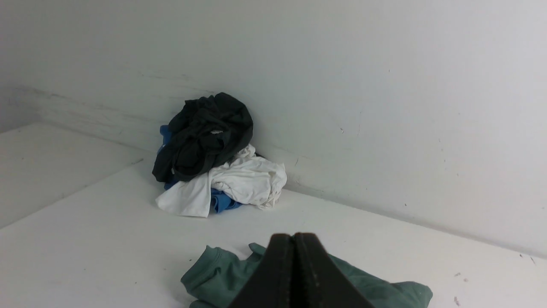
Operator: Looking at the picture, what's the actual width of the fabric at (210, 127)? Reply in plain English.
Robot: Around 25.6 centimeters across.
